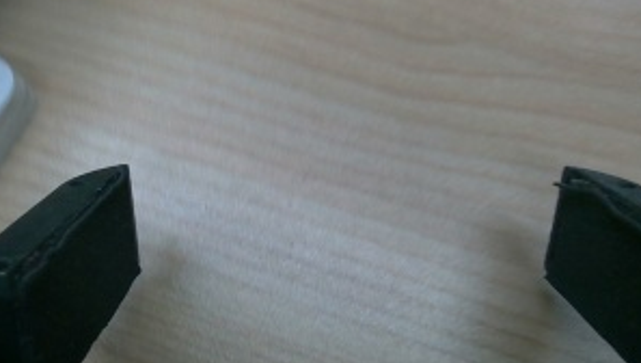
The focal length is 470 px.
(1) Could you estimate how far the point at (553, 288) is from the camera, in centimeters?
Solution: 10.4 centimeters
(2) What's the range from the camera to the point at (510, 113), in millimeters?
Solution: 120 millimeters
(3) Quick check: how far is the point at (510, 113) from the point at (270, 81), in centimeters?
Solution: 6.2 centimeters
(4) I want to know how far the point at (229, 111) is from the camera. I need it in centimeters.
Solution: 11.8 centimeters
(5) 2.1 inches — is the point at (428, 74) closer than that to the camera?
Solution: no
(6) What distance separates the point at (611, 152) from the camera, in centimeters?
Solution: 11.7 centimeters
